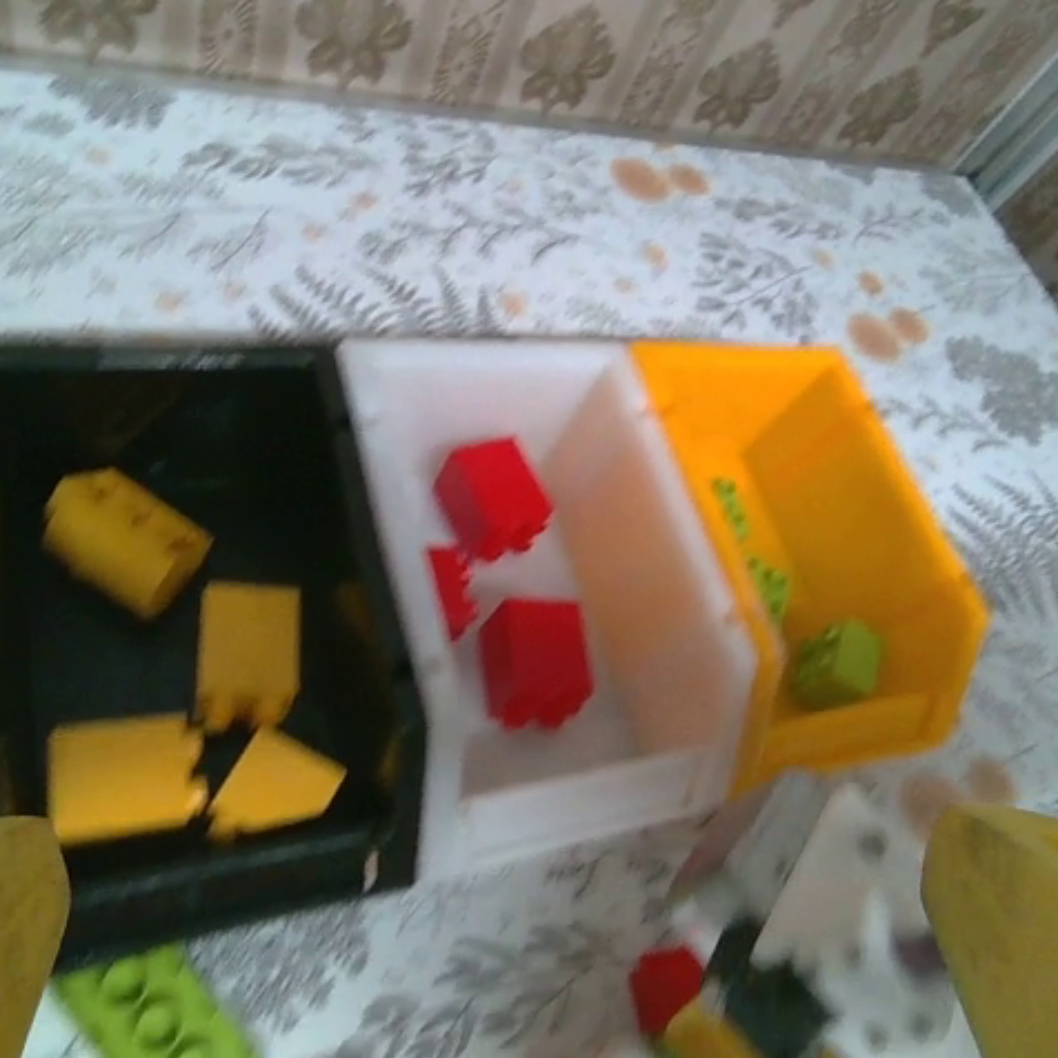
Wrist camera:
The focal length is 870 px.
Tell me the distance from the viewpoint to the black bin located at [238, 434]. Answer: I'd estimate 32.4 cm.
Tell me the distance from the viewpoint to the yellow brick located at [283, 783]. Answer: I'd estimate 27.1 cm.
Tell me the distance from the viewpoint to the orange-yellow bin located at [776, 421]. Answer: I'd estimate 42.9 cm.
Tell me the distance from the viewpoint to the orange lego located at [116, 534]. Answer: I'd estimate 29.1 cm.
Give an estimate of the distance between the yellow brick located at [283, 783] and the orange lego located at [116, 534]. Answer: About 10.1 cm apart.
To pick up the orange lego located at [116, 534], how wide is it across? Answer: I'd estimate 5.2 cm.
